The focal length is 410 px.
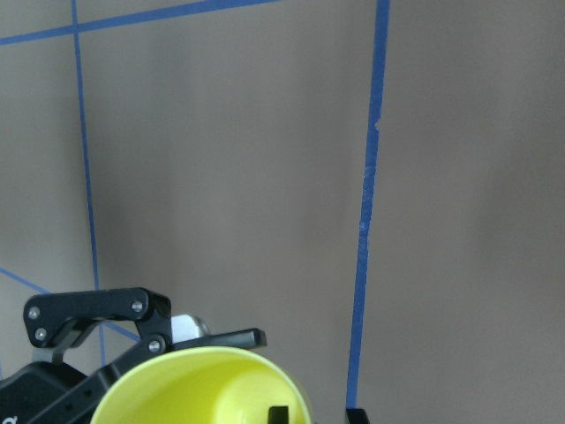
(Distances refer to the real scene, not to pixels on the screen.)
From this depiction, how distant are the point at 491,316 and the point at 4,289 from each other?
2.752ft

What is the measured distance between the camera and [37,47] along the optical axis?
565 millimetres

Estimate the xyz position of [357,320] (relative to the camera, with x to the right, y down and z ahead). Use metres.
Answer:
(0.066, 0.095, 0.354)

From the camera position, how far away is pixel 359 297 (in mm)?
349

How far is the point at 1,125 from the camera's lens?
669 millimetres

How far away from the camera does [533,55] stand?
25.1cm

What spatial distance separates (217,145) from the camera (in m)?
0.410

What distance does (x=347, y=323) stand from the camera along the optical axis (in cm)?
36.1

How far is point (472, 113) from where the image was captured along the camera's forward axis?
0.906 feet

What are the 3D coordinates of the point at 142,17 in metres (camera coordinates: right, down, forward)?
(-0.151, -0.208, 0.438)

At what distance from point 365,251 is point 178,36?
0.284 m

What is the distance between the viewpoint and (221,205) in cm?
42.1

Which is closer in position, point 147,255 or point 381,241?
point 381,241

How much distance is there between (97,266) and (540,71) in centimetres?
56.0

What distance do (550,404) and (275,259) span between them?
0.785 feet

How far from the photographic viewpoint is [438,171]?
0.295 m

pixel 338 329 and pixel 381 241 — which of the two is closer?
pixel 381 241

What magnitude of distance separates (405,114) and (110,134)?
0.367 meters

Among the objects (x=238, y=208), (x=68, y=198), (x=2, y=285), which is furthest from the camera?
(x=2, y=285)

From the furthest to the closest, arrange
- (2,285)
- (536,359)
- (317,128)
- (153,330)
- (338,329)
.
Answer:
(2,285)
(338,329)
(317,128)
(536,359)
(153,330)

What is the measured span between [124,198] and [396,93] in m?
0.362

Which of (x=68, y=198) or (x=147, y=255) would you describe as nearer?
(x=147, y=255)

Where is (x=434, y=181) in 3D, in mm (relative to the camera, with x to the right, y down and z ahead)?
(111, -21, 298)
